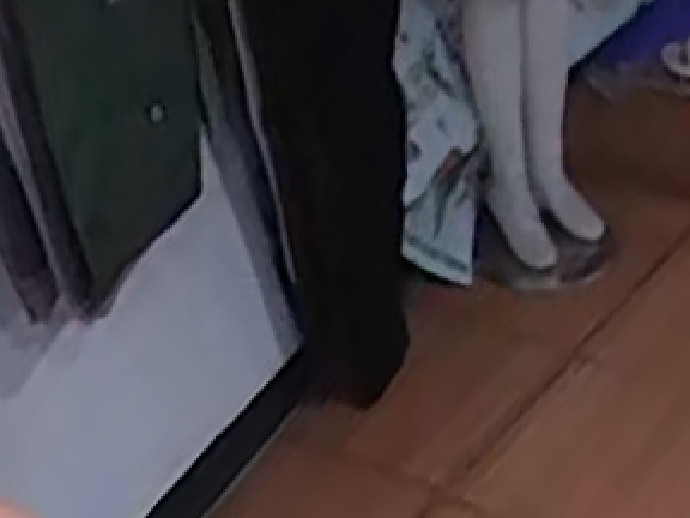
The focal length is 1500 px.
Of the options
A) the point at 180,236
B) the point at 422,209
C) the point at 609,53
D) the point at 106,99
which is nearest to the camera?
the point at 106,99

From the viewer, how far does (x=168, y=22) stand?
5.896 ft

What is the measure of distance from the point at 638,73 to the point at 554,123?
27.8 cm

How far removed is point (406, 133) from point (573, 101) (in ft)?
1.81

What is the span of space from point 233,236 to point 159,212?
1.196 ft

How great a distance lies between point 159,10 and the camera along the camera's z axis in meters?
1.77

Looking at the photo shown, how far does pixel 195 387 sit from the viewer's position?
2.18 meters

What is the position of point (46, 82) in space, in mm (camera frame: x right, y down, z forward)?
(-305, -181, 1577)

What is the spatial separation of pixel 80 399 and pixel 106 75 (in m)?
0.54

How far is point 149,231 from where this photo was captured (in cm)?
180.2

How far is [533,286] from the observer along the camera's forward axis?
2625mm

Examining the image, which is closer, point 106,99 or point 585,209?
point 106,99

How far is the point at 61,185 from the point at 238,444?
2.337 feet

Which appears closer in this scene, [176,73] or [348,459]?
[176,73]

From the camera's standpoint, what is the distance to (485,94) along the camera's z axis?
2.55 metres

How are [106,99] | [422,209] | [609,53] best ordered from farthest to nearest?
[609,53] → [422,209] → [106,99]

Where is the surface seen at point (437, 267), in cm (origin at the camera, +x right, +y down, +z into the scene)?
(15.7, 1.4, 255.0)

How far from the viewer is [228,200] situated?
2177mm

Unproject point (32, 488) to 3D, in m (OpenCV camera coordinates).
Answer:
(-0.401, 0.295, 1.977)

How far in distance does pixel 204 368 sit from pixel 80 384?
0.22 metres

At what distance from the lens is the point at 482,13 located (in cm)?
245.5

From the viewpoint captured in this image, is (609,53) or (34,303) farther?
(609,53)

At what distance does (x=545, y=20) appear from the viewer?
2486 mm
